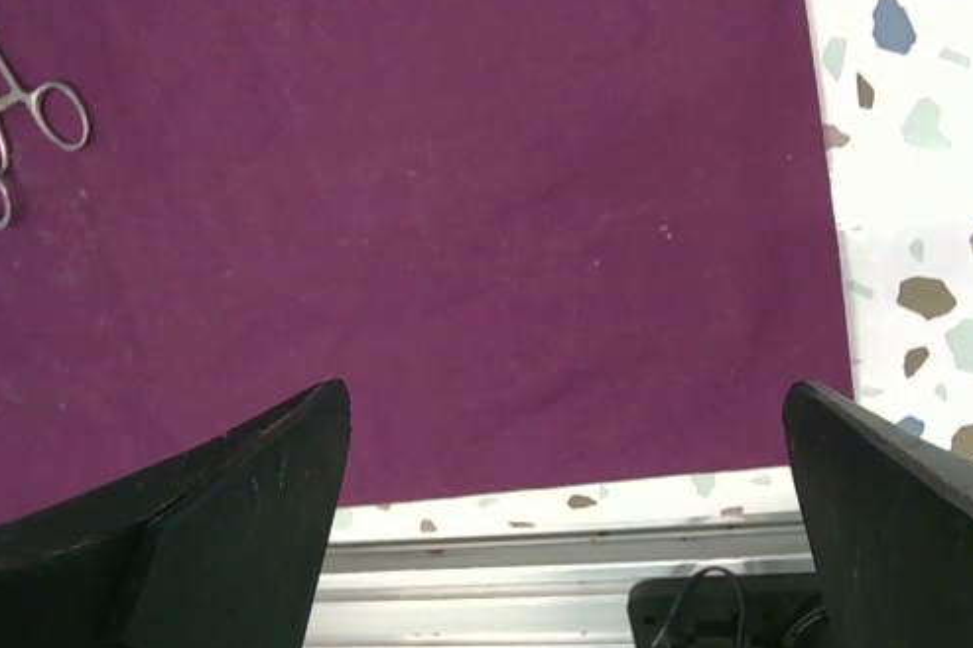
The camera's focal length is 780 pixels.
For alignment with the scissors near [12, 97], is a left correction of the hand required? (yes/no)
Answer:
yes
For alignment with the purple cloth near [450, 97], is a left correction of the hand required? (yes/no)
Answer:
yes
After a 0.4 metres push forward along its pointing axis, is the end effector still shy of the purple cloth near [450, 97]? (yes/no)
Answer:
no
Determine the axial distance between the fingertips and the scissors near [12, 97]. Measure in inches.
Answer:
7.6
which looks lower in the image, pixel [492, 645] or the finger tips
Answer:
pixel [492, 645]
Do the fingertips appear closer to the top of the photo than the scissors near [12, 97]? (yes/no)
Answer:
no
